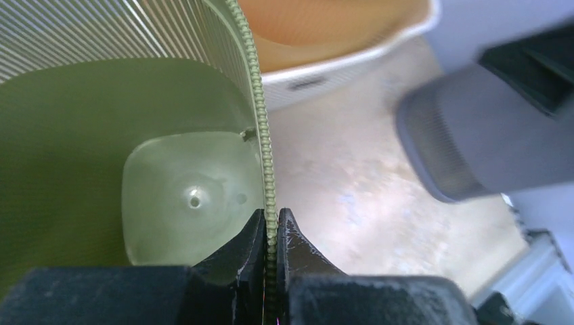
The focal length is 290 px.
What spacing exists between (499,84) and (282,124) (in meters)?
0.320

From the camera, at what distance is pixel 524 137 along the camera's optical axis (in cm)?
38.7

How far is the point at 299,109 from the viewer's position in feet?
1.689

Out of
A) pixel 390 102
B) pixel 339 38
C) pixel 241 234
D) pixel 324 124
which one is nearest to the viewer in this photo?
pixel 241 234

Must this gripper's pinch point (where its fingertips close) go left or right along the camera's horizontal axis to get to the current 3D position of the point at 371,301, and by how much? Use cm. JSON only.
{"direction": "right", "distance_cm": 1.6}

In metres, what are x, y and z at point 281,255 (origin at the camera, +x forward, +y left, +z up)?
(0.088, 0.003, -0.027)

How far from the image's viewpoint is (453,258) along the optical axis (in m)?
0.561

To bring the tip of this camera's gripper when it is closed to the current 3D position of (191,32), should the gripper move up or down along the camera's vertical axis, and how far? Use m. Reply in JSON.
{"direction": "up", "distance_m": 0.099}

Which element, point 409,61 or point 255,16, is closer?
point 255,16

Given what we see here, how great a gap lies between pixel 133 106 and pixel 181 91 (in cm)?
4.1

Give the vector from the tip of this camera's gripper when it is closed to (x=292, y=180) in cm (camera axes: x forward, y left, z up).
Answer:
(33.9, -1.0, -0.1)

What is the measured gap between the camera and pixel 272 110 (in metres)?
0.491

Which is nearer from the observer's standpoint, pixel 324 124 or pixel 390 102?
pixel 324 124

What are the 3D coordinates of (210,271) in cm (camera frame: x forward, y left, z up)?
(7.1, 2.0, -2.6)

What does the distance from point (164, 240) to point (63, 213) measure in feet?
0.234

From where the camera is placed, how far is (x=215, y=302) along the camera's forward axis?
45mm

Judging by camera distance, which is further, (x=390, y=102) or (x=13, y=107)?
(x=390, y=102)

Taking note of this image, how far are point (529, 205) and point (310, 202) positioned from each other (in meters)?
0.525

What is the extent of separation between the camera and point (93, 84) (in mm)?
195

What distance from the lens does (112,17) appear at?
0.528 ft

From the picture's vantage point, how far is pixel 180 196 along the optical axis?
244 mm

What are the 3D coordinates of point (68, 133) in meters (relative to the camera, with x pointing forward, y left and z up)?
(0.203, 0.157, 0.023)

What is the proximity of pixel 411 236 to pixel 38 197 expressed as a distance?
537 millimetres

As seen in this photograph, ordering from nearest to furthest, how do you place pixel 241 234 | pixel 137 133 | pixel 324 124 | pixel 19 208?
pixel 241 234 < pixel 19 208 < pixel 137 133 < pixel 324 124

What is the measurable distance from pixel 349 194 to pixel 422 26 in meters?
0.280

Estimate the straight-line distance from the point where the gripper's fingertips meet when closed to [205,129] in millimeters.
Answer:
132

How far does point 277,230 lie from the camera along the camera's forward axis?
4.47 inches
